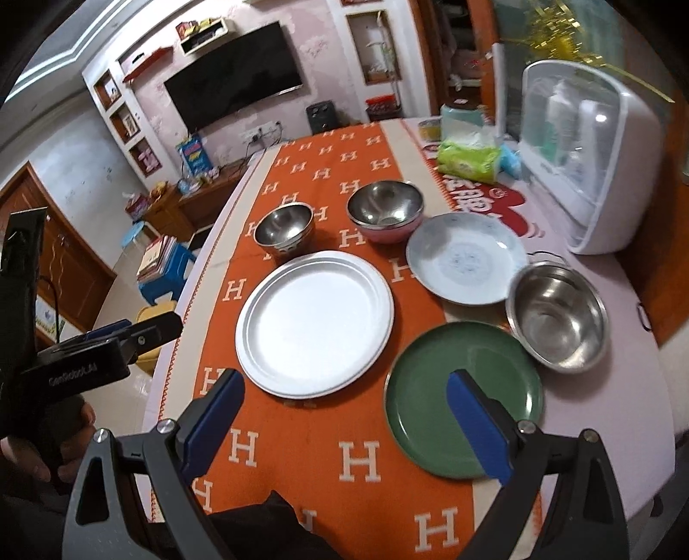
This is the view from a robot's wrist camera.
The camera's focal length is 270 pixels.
<question>What distance is there between the wide steel bowl located at [557, 317] and the pale blue-patterned plate located at [467, 259]? In inches, please. A rough figure will do.</question>
<answer>6</answer>
<question>Determine whether the surface at [136, 329] is located at a distance greater than 3 inches from the camera.</question>
<answer>Yes.</answer>
<question>How far is the wide steel bowl located at [557, 317] from me, looking through this camera? In inches, please. A rough figure will do.</question>
<answer>10</answer>
<question>Looking at this photo, what's the depth of the green plate located at [427, 395]? In inches, please. A rough figure will do.</question>
<answer>10</answer>
<question>Distance, the green plate located at [427, 395] to the surface at [332, 451]? In inches, please. A rough figure will do.</question>
<answer>5</answer>
<question>I need to know if the surface at [332, 451] is closer than 20 inches to the camera.</question>
<answer>Yes.</answer>
